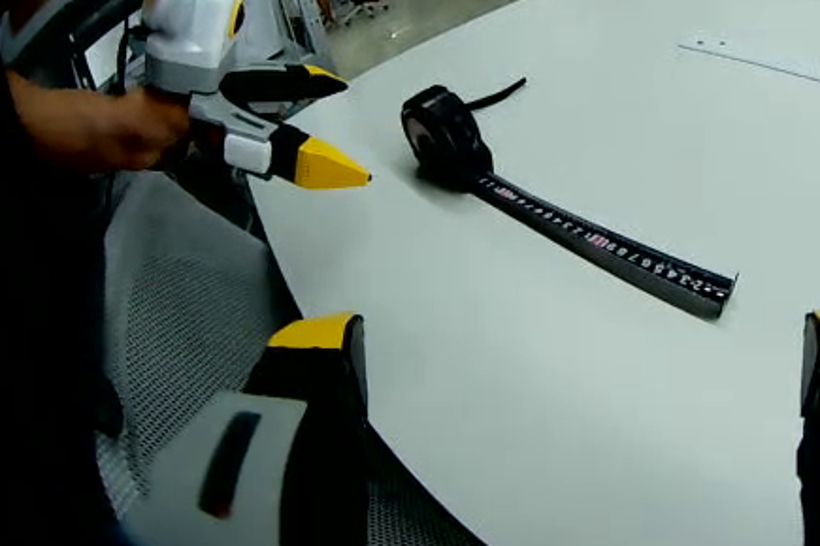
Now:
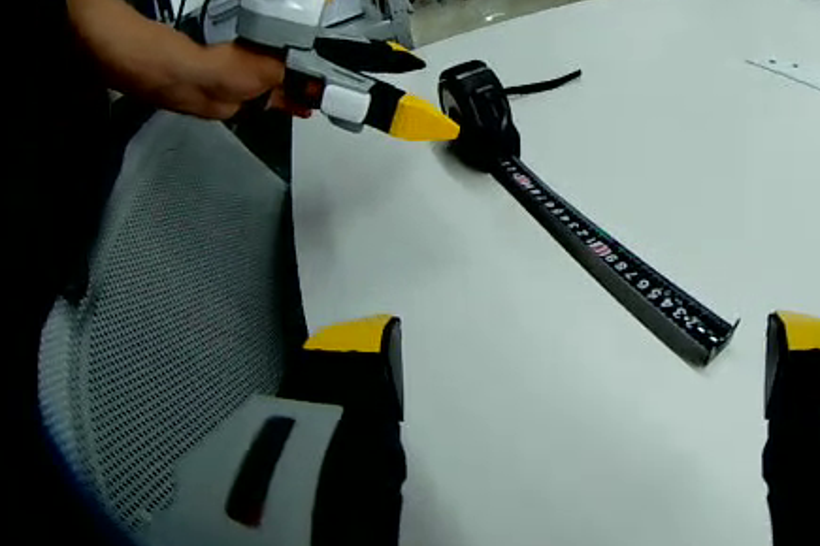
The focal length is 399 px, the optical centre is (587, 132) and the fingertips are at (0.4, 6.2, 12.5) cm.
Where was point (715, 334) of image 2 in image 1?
[720, 289]
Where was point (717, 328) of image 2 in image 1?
[720, 285]
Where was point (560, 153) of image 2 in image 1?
[530, 161]
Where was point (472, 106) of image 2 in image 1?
[444, 132]
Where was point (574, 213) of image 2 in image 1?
[564, 214]
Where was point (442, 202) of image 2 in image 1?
[430, 227]
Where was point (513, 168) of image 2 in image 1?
[492, 183]
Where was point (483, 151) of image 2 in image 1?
[459, 173]
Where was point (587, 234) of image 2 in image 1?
[582, 230]
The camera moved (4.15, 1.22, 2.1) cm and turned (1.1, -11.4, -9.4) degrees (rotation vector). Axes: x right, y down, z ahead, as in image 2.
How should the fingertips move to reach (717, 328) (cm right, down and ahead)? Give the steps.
Match in image 1: (720, 285)
Lens distortion: noticeable, but triangulation still works here
Without the rotation = (720, 285) rotated by (-1.1, 11.4, 9.4) degrees = (786, 336)
Disparity in x = 786 − 717 = 69 px
Pixels from centre = 786 − 587 = 199 px
Depth = (focal length × move right − pixels from centre × move ahead) ÷ disparity = (399 × 4.15 − 199 × 2.1) ÷ 69 = (1655.85 − 417.9) ÷ 69 = 1237.95 ÷ 69 = 17.9 cm
Right of the camera ≈ 6.7 cm
Down from the camera ≈ 10.0 cm
Offset = (right, down, depth) − fingertips = (6.7, 10.0, 17.9) − (0.4, 6.2, 12.5) = (6.3, 3.8, 5.4) cm
Between the fingers? no
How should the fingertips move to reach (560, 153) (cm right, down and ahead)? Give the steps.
Match in image 1: (530, 161)
Lens distortion: small
Without the rotation = (530, 161) rotated by (-1.1, 11.4, 9.4) degrees = (605, 165)
Disparity in x = 605 − 560 = 45 px
Pixels from centre = 605 − 587 = 18 px
Depth = (focal length × move right − pixels from centre × move ahead) ÷ disparity = (399 × 4.15 − 18 × 2.1) ÷ 45 = (1655.85 − 37.8) ÷ 45 = 1618.05 ÷ 45 = 36.0 cm
Right of the camera = (x − centre x) × depth ÷ focal length = (560 − 587) × 36.0 ÷ 399 = -2.4 cm
Down from the camera = (y − centre y) × depth ÷ focal length = (153 − 132) × 36.0 ÷ 399 = 1.9 cm
Offset = (right, down, depth) − fingertips = (-2.4, 1.9, 36.0) − (0.4, 6.2, 12.5) = (-2.8, -4.3, 23.5) cm
Between the fingers? no
